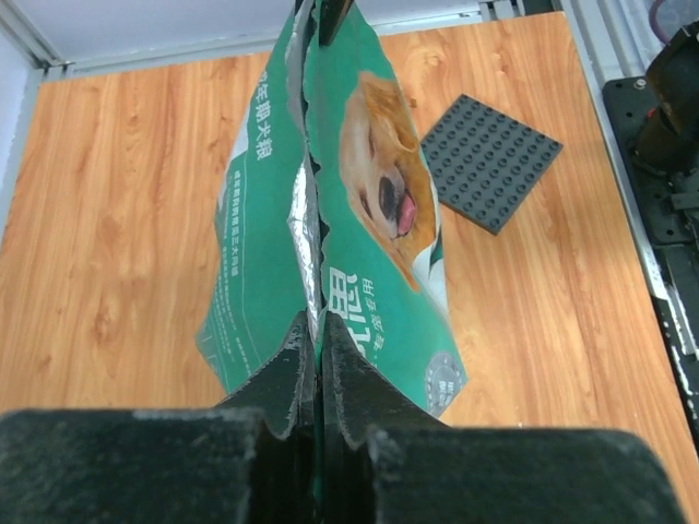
Taking depth into account, point column 209, row 396 and point column 104, row 147 are 0.354 meters apart.
In this image, the depth of point column 564, row 40 is roughly 0.580 meters.
The distance from the camera to point column 163, row 95 is 0.608 meters.
A straight line from point column 163, row 95 to point column 189, row 302 would be 0.295 meters long.
The distance between the lens and point column 189, row 302 is 0.497 meters.
The distance from the camera to point column 404, row 59 comes out to 0.592 meters.
Straight-line distance, point column 564, row 40 to point column 381, row 137: 0.463 meters.
The range from the camera to point column 381, row 137 is 0.240 meters.
